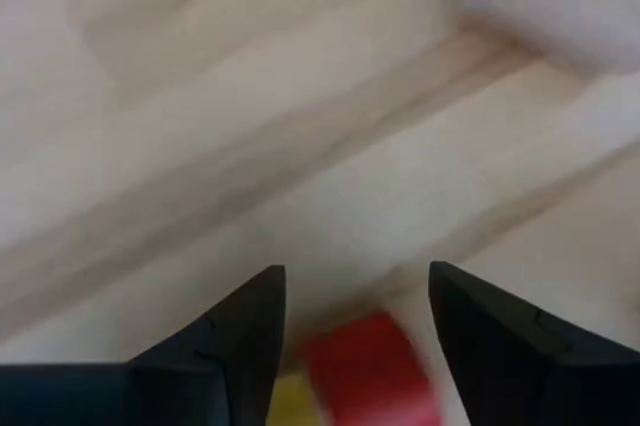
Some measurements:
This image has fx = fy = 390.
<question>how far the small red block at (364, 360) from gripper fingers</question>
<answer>2.2 centimetres</answer>
